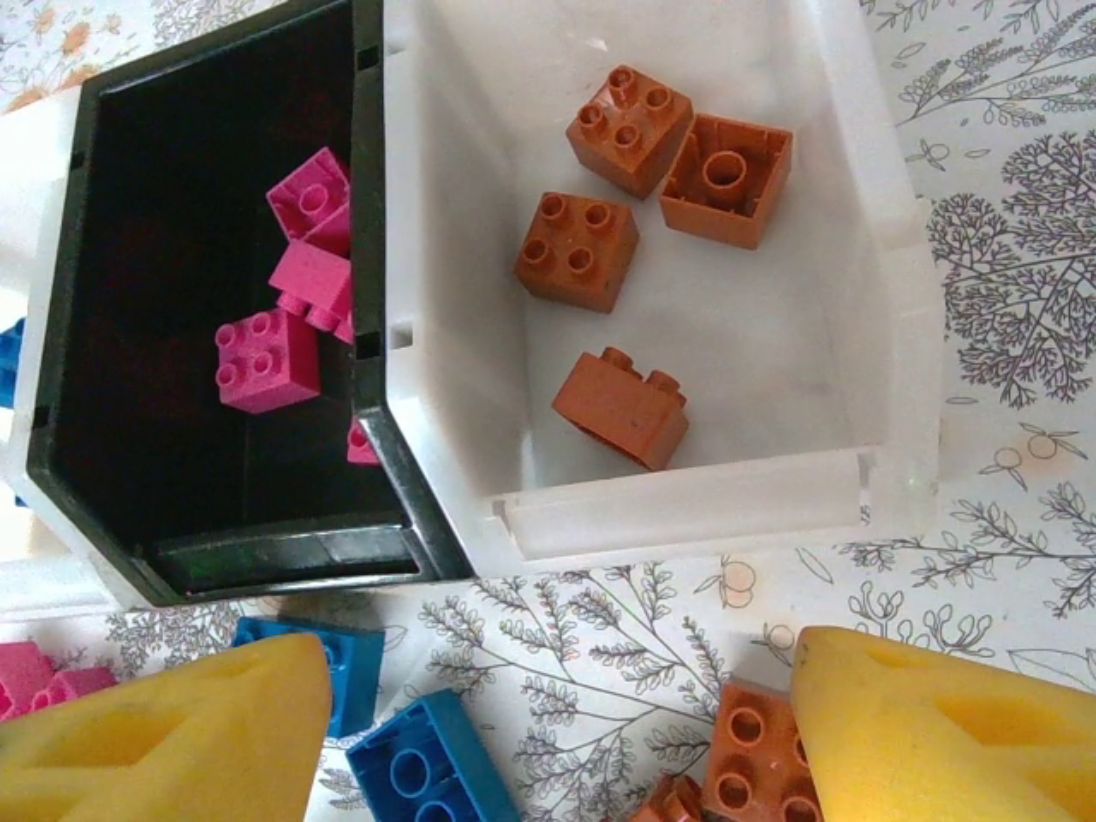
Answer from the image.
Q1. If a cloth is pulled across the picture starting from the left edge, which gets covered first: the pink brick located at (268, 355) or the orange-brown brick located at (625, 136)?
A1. The pink brick.

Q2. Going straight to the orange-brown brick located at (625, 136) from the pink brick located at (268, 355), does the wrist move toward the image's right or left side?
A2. Right.

